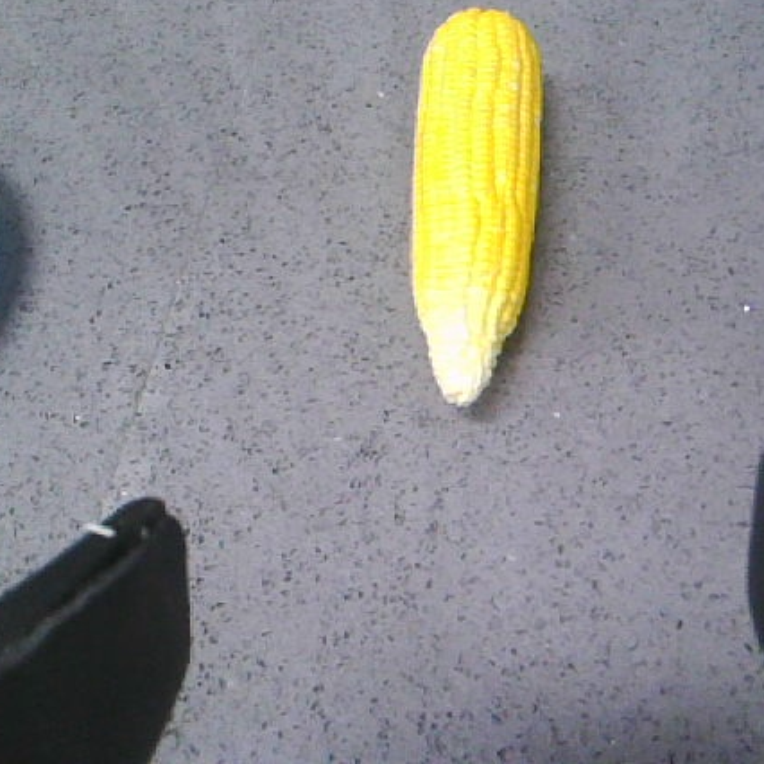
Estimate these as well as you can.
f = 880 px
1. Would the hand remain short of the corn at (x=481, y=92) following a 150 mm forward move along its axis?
Yes.
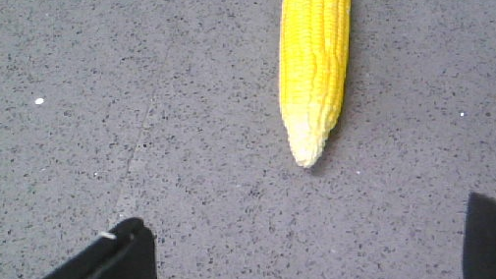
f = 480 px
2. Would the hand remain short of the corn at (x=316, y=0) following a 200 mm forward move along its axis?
Yes.
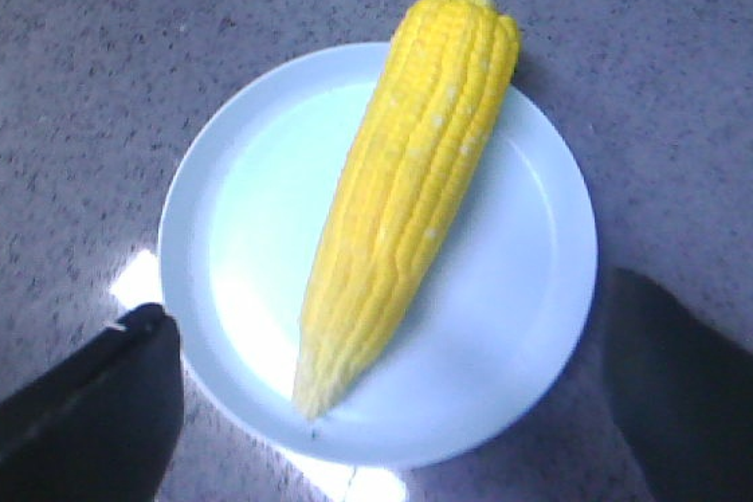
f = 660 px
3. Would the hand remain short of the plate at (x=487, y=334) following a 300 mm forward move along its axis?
No.
